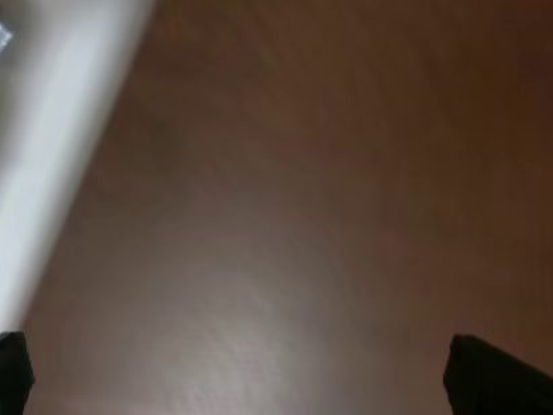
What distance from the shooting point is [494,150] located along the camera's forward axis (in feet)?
0.738

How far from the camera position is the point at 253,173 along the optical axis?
18.8 centimetres

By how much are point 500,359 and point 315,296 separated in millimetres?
140

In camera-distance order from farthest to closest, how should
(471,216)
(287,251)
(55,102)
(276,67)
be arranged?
(471,216) → (287,251) → (276,67) → (55,102)

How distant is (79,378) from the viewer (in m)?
0.195

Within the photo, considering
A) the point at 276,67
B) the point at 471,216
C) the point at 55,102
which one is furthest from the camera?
the point at 471,216

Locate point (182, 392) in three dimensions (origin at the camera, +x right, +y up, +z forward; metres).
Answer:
(-0.047, -0.093, 0.215)

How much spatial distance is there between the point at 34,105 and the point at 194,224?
0.079 m

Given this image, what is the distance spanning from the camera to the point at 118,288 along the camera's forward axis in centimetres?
18.6

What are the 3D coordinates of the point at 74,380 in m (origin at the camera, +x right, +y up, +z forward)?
(-0.094, -0.081, 0.194)

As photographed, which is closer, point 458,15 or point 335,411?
point 458,15

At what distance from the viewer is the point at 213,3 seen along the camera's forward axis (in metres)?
0.160

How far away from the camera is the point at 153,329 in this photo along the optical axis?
0.198 m

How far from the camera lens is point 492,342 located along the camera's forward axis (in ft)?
0.892

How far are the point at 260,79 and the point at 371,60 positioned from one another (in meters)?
0.050

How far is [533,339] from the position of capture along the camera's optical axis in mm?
282

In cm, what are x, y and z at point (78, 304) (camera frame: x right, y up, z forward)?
(-8.7, -4.2, 18.3)

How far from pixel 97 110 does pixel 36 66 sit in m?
0.026

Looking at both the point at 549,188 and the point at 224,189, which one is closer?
the point at 224,189

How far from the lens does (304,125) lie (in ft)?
0.617

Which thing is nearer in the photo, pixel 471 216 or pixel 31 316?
pixel 31 316

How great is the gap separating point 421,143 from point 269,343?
0.400ft

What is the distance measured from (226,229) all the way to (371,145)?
76 millimetres
